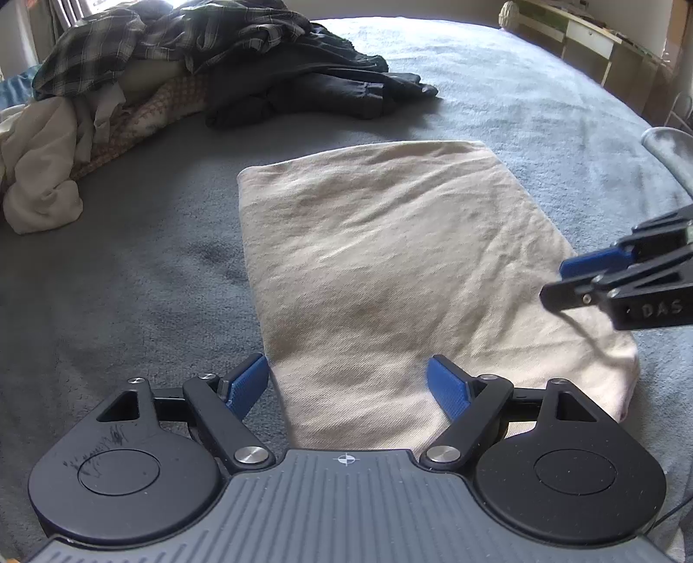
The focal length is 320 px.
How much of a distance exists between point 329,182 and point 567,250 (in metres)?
0.185

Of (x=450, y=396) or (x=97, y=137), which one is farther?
(x=97, y=137)

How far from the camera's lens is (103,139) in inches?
12.35

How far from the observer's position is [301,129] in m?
0.323

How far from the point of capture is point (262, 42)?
0.303 m

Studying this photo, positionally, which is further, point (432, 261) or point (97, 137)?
point (97, 137)

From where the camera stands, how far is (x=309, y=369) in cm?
14.9

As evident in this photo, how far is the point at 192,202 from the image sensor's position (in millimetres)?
268

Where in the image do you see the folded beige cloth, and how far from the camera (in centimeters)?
(390, 277), 17.3 centimeters

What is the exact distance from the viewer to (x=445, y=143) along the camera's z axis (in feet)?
0.821

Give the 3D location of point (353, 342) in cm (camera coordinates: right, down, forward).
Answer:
(0.3, 2.8, 15.6)

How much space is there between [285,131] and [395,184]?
18.1cm

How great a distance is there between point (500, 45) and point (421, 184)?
0.794 m

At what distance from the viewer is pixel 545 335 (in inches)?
6.50

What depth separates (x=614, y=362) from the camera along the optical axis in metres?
0.146

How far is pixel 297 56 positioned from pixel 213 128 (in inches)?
5.41

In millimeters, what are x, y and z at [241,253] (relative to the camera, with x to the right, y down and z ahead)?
(-80, -24, 235)

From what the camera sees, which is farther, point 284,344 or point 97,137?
point 97,137
